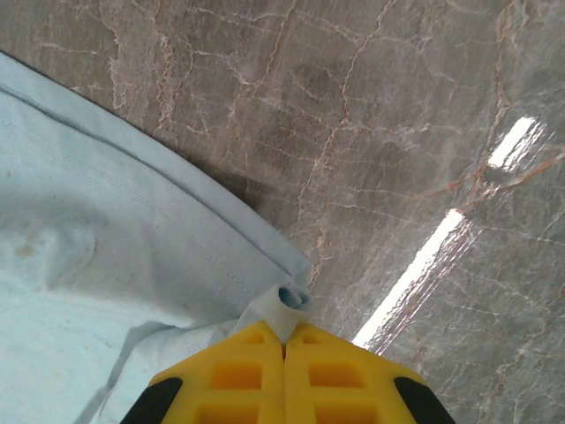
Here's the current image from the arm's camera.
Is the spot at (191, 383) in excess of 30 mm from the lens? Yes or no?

yes

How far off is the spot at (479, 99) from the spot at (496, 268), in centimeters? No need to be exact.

roughly 7 cm

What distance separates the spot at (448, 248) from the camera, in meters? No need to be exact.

The camera is 0.15 m from the spot at (448, 248).

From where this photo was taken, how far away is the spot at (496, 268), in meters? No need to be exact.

Approximately 0.14 m.

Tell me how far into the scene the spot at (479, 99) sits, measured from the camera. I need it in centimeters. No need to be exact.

13 cm.

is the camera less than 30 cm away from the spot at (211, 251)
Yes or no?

yes

